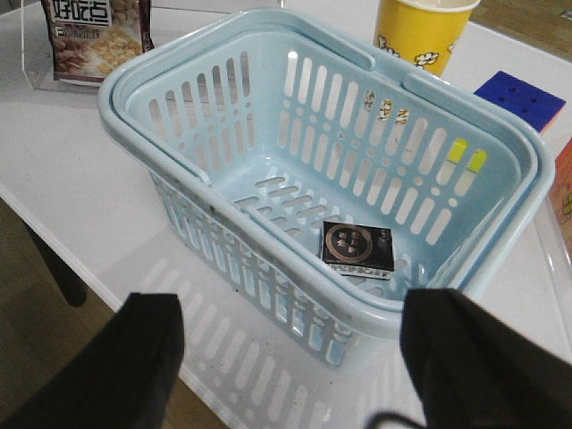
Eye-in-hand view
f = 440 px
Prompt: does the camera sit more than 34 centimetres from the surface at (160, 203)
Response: Yes

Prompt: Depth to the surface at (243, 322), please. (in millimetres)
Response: 425

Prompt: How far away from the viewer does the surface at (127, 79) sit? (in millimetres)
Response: 354

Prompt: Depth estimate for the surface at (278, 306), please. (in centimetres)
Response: 38.1

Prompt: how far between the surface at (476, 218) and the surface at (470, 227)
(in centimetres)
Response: 1.2

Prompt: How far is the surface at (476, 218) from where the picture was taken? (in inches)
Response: 15.2

